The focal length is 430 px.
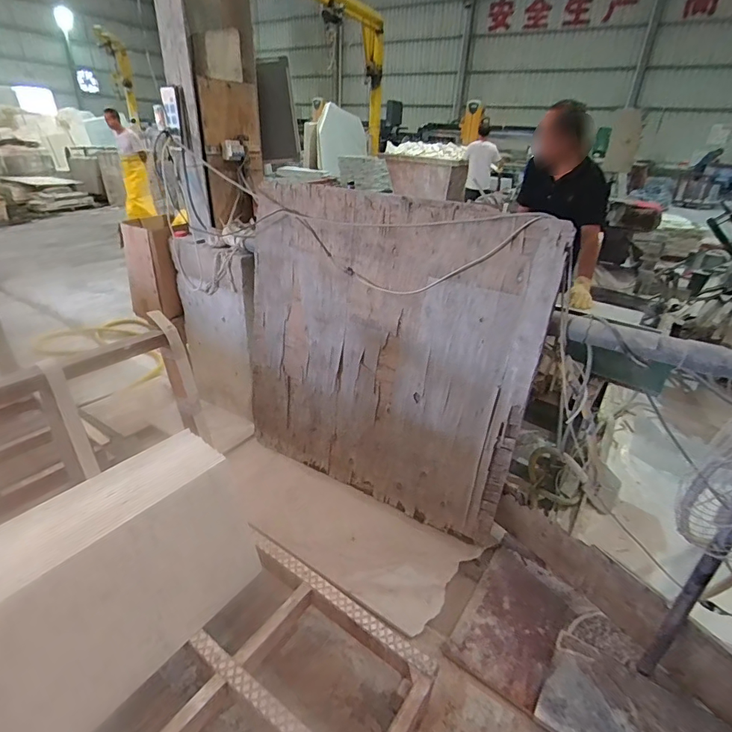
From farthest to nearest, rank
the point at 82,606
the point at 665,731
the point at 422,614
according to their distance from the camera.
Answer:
the point at 422,614 > the point at 665,731 > the point at 82,606

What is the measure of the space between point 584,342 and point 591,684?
94.1cm

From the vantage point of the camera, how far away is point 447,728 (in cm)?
112.2

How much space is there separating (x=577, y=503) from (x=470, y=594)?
2.277ft

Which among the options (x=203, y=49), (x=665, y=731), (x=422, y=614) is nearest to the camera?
(x=665, y=731)

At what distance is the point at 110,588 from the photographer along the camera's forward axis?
0.946 meters

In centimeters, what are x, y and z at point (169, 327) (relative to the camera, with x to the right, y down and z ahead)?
(-56.1, -11.0, 121.8)

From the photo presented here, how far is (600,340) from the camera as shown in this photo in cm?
125.0

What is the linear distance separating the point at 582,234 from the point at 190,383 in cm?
194.6

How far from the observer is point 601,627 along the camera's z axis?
1328mm

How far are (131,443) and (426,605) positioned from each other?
1.532 meters

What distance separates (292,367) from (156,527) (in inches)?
34.68

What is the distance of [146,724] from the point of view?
107.9 cm

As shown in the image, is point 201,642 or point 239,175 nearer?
point 201,642

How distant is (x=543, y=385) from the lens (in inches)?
63.37

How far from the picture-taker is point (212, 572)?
1201mm

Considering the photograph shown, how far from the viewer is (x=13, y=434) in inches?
82.79

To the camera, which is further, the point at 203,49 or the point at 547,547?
the point at 203,49

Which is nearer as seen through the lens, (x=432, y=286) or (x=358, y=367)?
(x=432, y=286)

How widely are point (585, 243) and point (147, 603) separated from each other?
2.244 metres

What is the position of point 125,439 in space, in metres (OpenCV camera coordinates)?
(-1.148, 0.352, 2.036)

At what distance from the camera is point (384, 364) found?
159.3 centimetres

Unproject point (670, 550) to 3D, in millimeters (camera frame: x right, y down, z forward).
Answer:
(1201, 729, 1680)
